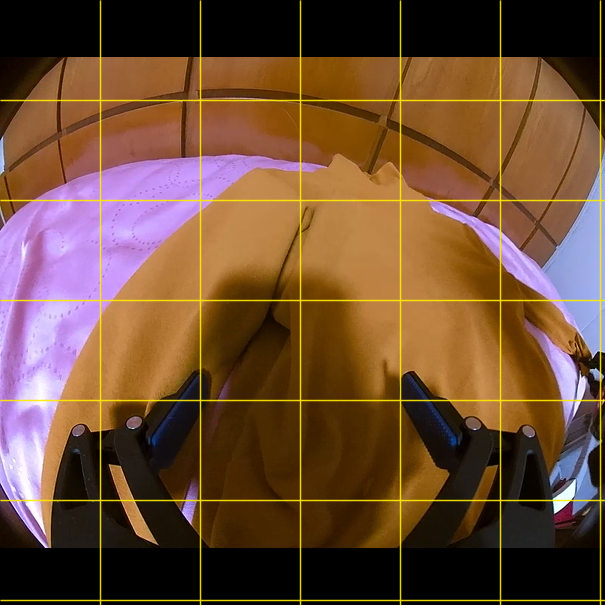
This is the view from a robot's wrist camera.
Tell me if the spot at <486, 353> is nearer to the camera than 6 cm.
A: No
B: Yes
A
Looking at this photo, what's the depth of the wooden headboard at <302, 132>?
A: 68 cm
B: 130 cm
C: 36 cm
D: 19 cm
C
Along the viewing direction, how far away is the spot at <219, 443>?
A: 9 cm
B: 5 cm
A
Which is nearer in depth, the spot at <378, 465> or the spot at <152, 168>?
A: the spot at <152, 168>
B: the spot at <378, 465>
B
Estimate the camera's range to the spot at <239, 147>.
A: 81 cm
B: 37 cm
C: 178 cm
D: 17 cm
B
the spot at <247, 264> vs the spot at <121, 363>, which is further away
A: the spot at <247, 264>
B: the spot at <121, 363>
A
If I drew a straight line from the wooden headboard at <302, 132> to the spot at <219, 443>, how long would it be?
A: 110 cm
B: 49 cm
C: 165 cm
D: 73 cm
B
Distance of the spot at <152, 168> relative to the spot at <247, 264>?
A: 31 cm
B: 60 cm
A
